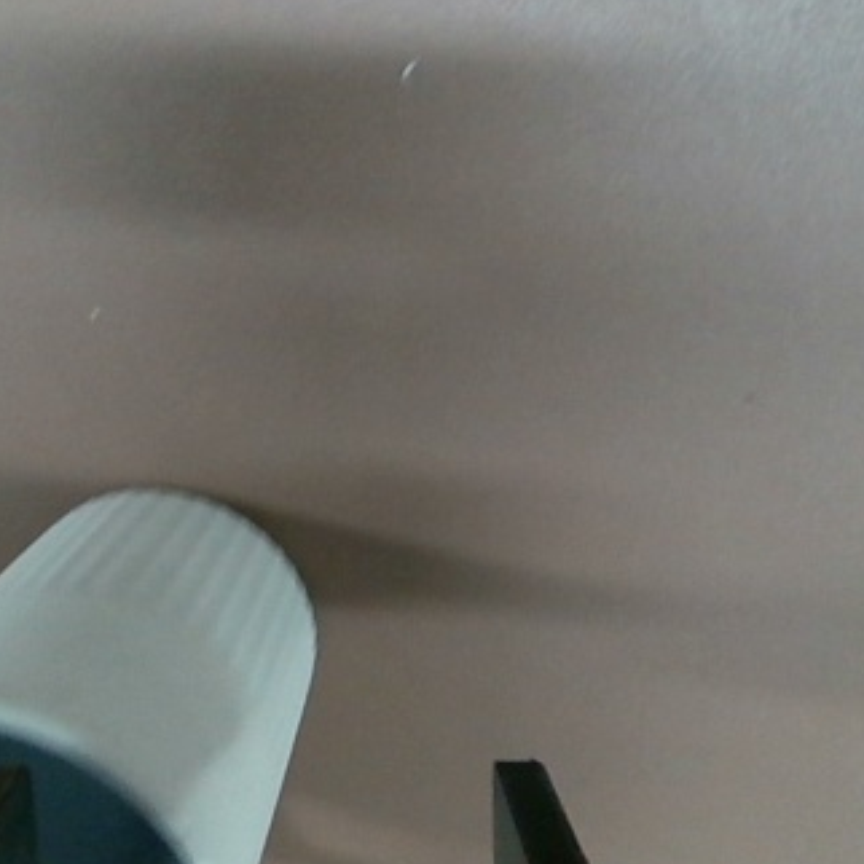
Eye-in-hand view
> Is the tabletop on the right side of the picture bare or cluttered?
Bare
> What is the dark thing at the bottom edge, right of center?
A gripper finger
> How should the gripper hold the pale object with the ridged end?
Gently, around its sides, without squeezing hard
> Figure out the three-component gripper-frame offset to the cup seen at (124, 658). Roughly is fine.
25 mm left, 17 mm up, 17 mm forward
